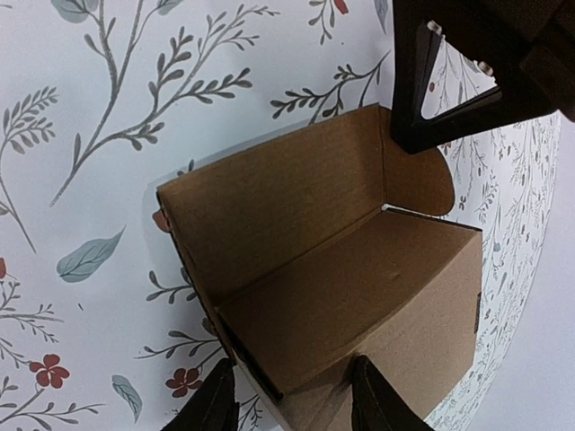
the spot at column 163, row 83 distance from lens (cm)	9.9
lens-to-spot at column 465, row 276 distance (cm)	11.9
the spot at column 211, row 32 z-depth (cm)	10.4
